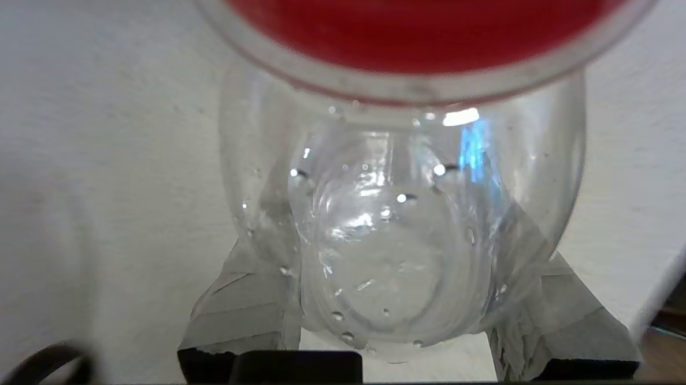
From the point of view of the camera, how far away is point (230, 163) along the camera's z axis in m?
0.280

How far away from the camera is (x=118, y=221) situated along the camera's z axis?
0.277 m

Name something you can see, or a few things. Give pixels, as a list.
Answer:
- bottle (398, 225)

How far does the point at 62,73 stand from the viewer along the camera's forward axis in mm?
296

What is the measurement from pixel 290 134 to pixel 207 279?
119mm

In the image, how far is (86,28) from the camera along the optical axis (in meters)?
0.301

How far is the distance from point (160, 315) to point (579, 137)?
32.8cm

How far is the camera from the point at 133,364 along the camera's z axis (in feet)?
0.853

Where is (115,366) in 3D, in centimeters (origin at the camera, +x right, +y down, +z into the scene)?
(-15.8, 12.1, 26.0)

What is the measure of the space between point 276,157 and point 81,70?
17.7cm

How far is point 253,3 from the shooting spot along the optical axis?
0.966 ft

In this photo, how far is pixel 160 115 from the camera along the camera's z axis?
0.946 feet

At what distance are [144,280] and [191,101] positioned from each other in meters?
0.137

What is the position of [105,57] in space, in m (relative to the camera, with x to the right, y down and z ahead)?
(-0.187, -0.107, 0.297)

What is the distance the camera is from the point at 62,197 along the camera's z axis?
280mm
